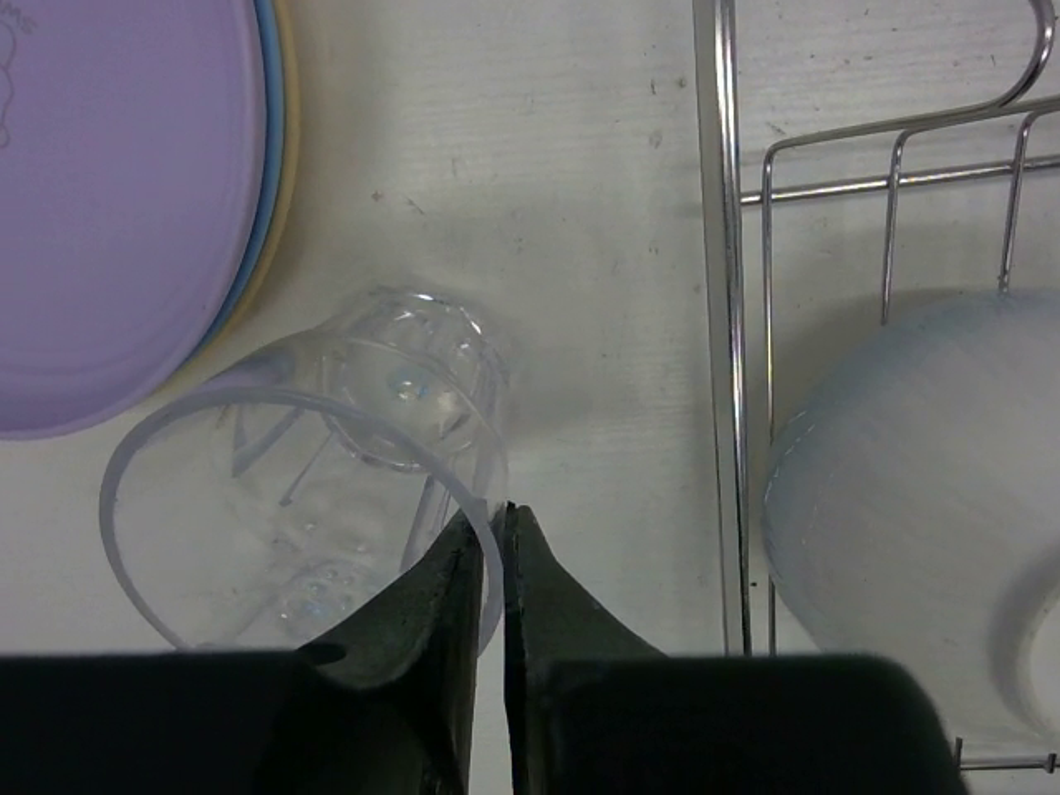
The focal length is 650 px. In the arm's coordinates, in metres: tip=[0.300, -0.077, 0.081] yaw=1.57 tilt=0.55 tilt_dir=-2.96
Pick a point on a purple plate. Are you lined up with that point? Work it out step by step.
Purple plate: pixel (134, 98)
Going straight down, the gripper lands at: (536, 413)
Error right in the picture ≈ -0.105 m
Error up in the picture ≈ 0.094 m
Picture right, in the arm's axes = (cos(yaw), sin(yaw)) = (cos(1.57), sin(1.57)) = (0.001, 1.000)
Picture up, in the arm's axes = (-sin(yaw), cos(yaw)) = (-1.000, 0.001)
Move = error right · picture right + error up · picture up = -0.105 · (0.001, 1.000) + 0.094 · (-1.000, 0.001) = (-0.094, -0.105) m
New position = tip + move = (0.300, -0.077) + (-0.094, -0.105) = (0.206, -0.182) m
Length of the move = √((-0.094)² + (-0.105)²) = 0.141 m
Lined up (within 0.02 m)? 0.141 ≥ 0.02, so no
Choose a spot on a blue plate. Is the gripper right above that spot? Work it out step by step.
Blue plate: pixel (274, 58)
Going straight down, the gripper lands at: (536, 413)
Error right in the picture ≈ -0.061 m
Error up in the picture ≈ 0.101 m
Picture right, in the arm's axes = (cos(yaw), sin(yaw)) = (cos(1.57), sin(1.57)) = (0.001, 1.000)
Picture up, in the arm's axes = (-sin(yaw), cos(yaw)) = (-1.000, 0.001)
Move = error right · picture right + error up · picture up = -0.061 · (0.001, 1.000) + 0.101 · (-1.000, 0.001) = (-0.101, -0.061) m
New position = tip + move = (0.300, -0.077) + (-0.101, -0.061) = (0.199, -0.138) m
Length of the move = √((-0.101)² + (-0.061)²) = 0.118 m
Lined up (within 0.02 m)? 0.118 ≥ 0.02, so no
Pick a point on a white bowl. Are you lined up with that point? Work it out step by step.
White bowl: pixel (915, 484)
Going straight down, the gripper lands at: (536, 413)
Error right in the picture ≈ 0.088 m
Error up in the picture ≈ 0.011 m (as if seen from straight overhead; perspective puts the point's pixel below the landing spot)
Picture right, in the arm's axes = (cos(yaw), sin(yaw)) = (cos(1.57), sin(1.57)) = (0.001, 1.000)
Picture up, in the arm's axes = (-sin(yaw), cos(yaw)) = (-1.000, 0.001)
Move = error right · picture right + error up · picture up = 0.088 · (0.001, 1.000) + 0.011 · (-1.000, 0.001) = (-0.011, 0.088) m
New position = tip + move = (0.300, -0.077) + (-0.011, 0.088) = (0.289, 0.011) m
Length of the move = √((-0.011)² + 0.088²) = 0.089 m
Lined up (within 0.02 m)? 0.089 ≥ 0.02, so no
